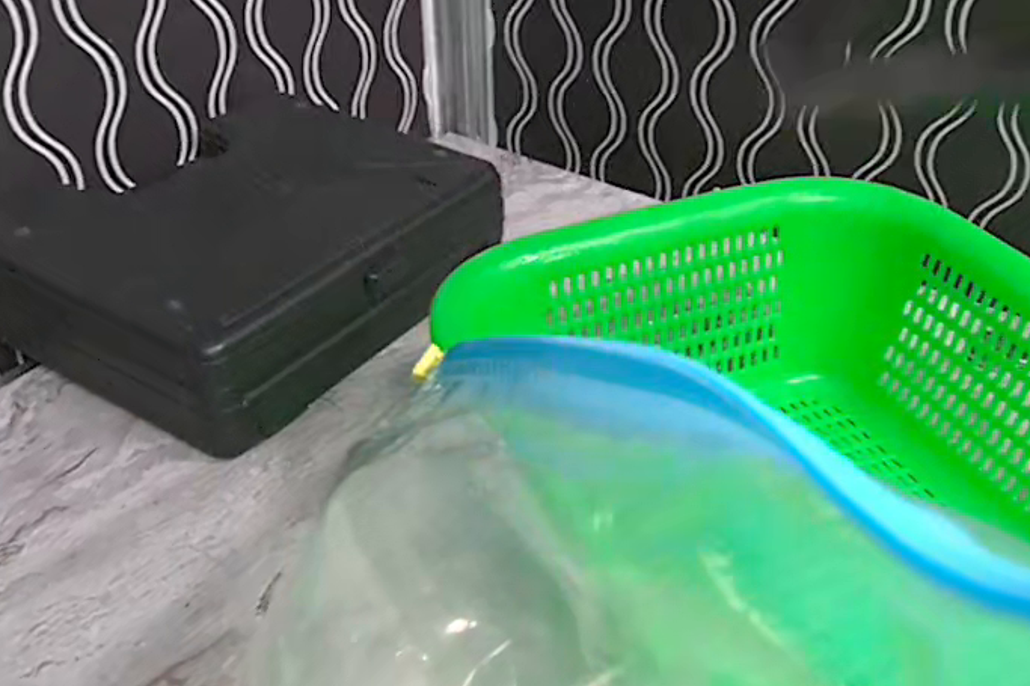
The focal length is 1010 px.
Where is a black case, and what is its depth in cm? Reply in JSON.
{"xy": [205, 297], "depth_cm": 46.4}
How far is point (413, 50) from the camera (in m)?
0.763
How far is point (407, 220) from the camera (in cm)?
53.4
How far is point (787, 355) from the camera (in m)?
0.533
